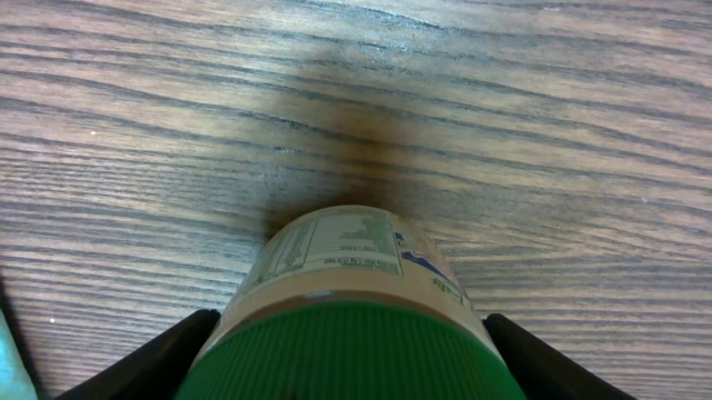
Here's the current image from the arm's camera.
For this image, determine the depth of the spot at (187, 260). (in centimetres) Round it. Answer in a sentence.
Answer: From where the picture was taken, the spot at (187, 260) is about 12 cm away.
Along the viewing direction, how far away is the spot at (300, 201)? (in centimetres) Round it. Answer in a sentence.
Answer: The camera is separated from the spot at (300, 201) by 12 cm.
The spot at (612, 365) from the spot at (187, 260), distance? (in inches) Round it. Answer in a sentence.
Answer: Measured point to point, the spot at (612, 365) and the spot at (187, 260) are 6 in apart.
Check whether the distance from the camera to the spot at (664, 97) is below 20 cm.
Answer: yes
